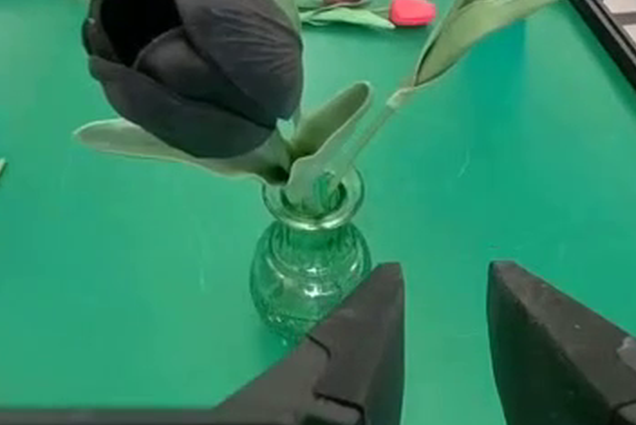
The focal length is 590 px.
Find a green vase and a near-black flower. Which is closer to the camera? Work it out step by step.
Green vase: at (309, 259), depth ≈ 31.6 cm
Near-black flower: at (190, 35), depth ≈ 8.9 cm
Depths: 8.9 < 31.6
Closer to the camera: near-black flower
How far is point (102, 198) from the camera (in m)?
0.435
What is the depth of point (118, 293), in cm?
38.9
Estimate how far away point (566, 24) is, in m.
0.643
